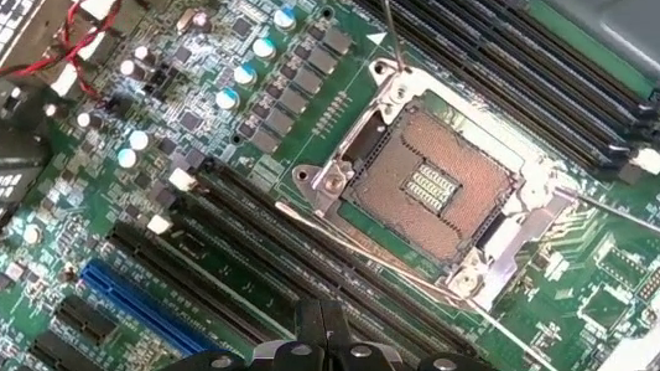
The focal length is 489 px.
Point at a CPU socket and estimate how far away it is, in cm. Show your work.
Pixel: (426, 176)
Endpoints: (381, 257), (487, 111)
Span in the image = √((487 - 381)² + (257 - 111)²) = 180 px
True span ≈ 7.7 cm
Depth = focal length · true span / span in the image = 489 · 7.7 / 180 = 20.9 cm
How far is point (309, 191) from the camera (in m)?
0.21
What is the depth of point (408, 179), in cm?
20.9
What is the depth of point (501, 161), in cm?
20.6
